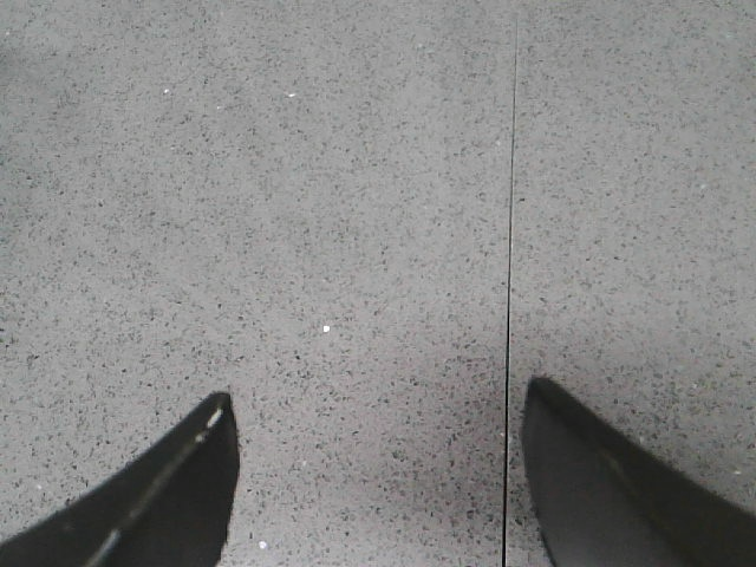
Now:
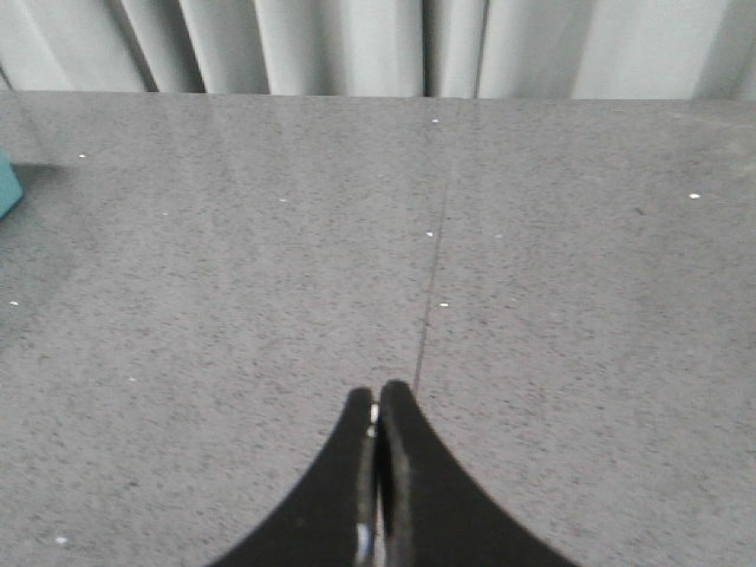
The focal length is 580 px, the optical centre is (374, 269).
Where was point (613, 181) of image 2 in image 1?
[749, 39]
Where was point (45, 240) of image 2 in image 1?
out of view
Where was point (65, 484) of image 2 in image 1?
hidden
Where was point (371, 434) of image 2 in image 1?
on the gripper
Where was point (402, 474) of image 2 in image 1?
on the gripper
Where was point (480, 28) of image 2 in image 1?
out of view
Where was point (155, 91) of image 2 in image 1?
out of view
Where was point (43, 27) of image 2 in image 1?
out of view
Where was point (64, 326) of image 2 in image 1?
[45, 311]
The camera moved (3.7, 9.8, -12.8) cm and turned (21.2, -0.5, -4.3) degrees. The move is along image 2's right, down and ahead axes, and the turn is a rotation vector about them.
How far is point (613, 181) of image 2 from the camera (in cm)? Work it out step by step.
In image 1: (749, 39)
Lens distortion: small
Corrected for the turn = (749, 39) rotated by (-21.2, 0.5, 4.3) degrees = (740, 290)
Shift in x = 740 - 613 = 127 px
Pixels from centre = 740 - 374 = 366 px
Depth = (focal length * move right - pixels from centre * move ahead) / shift = (580 * 3.7 - 366 * (-12.8)) / 127 = (2146 - (-4684.8)) / 127 = 6830.8 / 127 = 53.8 cm
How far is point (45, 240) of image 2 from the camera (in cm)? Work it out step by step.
In image 1: out of view, so can't triangulate
Estimated depth: about 54.4 cm
